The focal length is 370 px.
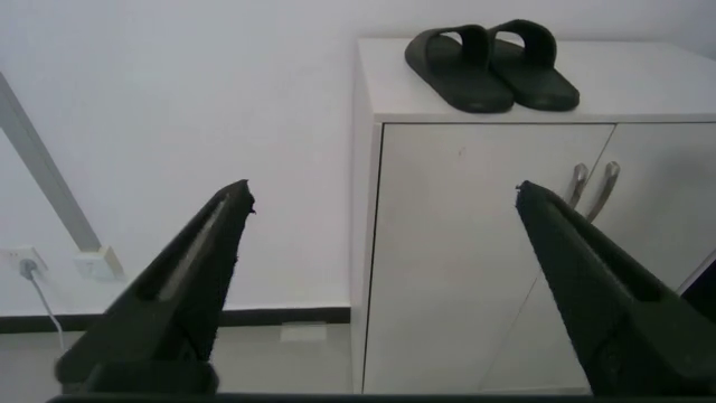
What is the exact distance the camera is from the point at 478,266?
415 mm

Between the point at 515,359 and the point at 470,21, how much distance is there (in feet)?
1.745

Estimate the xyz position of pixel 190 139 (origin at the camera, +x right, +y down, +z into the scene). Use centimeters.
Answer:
(-25.1, -10.0, 55.3)

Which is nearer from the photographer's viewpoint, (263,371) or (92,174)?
(92,174)

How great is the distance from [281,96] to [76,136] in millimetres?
313

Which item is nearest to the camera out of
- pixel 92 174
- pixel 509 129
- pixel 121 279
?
pixel 509 129

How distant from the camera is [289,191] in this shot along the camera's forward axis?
0.626 meters

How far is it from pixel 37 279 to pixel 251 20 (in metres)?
0.681

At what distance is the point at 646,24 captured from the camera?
1.670ft

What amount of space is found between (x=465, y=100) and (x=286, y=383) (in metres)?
0.710

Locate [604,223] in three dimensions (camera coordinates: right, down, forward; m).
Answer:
(0.269, 0.020, 0.385)

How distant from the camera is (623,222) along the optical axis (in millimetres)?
387

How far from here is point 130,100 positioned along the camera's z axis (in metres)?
0.509

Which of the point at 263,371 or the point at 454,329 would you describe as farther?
the point at 263,371

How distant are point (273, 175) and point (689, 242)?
0.570 metres

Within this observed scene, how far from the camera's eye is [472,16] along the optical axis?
0.481m

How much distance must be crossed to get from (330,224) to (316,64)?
28.9cm

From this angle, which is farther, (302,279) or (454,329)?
(302,279)

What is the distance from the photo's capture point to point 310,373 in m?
0.788

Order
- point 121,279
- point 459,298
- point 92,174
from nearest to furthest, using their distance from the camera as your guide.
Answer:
point 459,298 < point 92,174 < point 121,279

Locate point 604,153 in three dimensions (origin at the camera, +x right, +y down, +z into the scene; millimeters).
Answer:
(228, -47, 326)

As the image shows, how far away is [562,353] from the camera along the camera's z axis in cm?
59.7

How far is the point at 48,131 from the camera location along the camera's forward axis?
52.9cm
